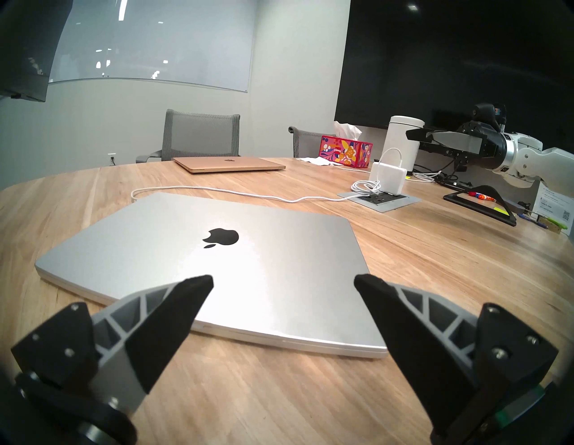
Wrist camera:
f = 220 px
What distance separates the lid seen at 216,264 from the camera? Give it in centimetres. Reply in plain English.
19.4 cm or so.
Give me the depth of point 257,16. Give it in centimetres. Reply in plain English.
Around 206.9 cm.
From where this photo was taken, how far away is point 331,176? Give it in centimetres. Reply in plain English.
About 72.0 cm.
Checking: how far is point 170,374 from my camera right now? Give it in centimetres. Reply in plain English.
11.5 cm or so.
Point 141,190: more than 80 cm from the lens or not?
no
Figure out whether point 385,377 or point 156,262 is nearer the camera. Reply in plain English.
Point 385,377 is in front.
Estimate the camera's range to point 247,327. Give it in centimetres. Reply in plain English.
Its depth is about 13.7 cm.
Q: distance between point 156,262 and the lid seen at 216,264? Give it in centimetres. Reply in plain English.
Around 5.4 cm.
